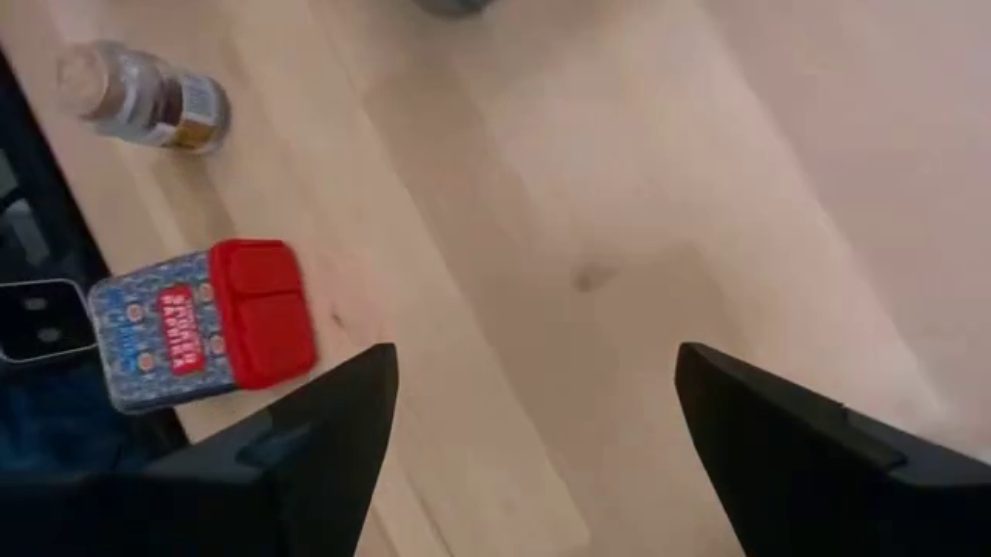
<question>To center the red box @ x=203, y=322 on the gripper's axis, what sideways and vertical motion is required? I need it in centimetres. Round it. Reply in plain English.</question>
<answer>The in-plane displacement from the gripper axis to the red box @ x=203, y=322 amounts to 14 cm to the left and 4 cm down.</answer>
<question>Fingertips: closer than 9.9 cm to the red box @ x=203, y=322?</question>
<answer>no</answer>
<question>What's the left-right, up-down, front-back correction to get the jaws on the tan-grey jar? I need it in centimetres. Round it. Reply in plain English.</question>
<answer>That's 16 cm to the left, 5 cm up and 13 cm forward.</answer>
